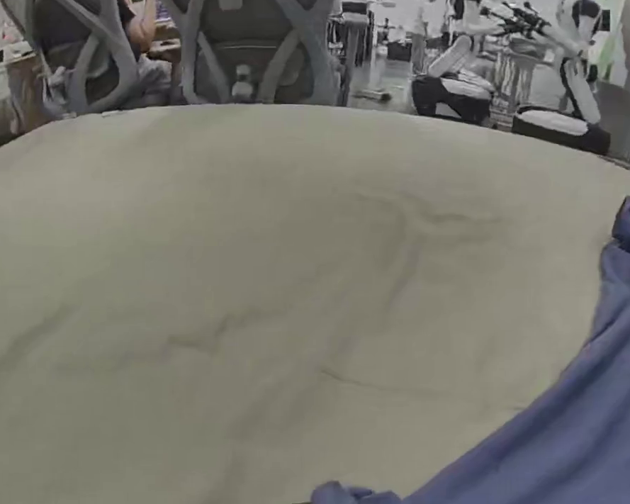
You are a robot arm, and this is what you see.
(1) Between the spot at (353, 406) and the spot at (551, 141), which is nearer the lens?
Solution: the spot at (353, 406)
(2) Which is nearer to the camera, would you say: the spot at (246, 27) or the spot at (116, 457)?
Solution: the spot at (116, 457)
(3) For this image, determine the depth of the spot at (77, 423).
Solution: approximately 16.8 centimeters
(4) the depth at the spot at (543, 451)?
Solution: approximately 15.7 centimeters
(5) How far from the camera would you say the spot at (92, 230) is?
Solution: approximately 35.4 centimeters
(6) Roughly how far is the spot at (92, 230) from the spot at (116, 457) in the actual scene?
Solution: approximately 26.2 centimeters
